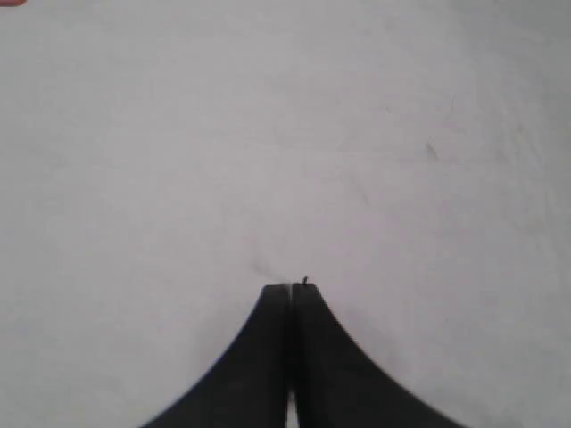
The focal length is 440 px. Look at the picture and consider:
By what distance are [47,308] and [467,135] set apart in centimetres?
24.9

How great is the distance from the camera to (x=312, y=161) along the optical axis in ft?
0.831

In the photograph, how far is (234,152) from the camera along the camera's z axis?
0.255m

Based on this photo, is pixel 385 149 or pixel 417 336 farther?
pixel 385 149

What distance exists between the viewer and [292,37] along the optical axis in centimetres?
33.6

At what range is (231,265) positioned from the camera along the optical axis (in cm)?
20.6

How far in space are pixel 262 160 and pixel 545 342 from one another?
0.535 ft

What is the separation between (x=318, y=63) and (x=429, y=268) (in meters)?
0.172

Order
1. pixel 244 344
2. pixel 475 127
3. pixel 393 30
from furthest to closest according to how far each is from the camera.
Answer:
pixel 393 30 > pixel 475 127 > pixel 244 344

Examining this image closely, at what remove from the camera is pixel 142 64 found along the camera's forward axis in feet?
0.985

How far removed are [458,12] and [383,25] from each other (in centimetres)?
7.6

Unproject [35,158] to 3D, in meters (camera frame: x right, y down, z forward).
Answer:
(-0.136, -0.020, 0.241)

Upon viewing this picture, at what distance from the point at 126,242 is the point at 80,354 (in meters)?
0.054

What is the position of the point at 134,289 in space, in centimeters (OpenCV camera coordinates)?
(-6.7, 4.2, 19.5)

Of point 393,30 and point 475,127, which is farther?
point 393,30

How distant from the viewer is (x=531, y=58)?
348mm

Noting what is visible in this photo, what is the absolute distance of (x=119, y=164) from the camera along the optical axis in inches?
9.59

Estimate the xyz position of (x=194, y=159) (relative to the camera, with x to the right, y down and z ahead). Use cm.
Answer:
(-5.2, -2.0, 25.0)

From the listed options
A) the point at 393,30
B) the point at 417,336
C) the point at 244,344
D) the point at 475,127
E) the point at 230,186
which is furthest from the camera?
the point at 393,30

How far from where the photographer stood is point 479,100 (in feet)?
1.004

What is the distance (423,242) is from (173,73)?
19.3cm

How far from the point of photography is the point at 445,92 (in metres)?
0.308

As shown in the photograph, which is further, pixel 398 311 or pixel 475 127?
pixel 475 127
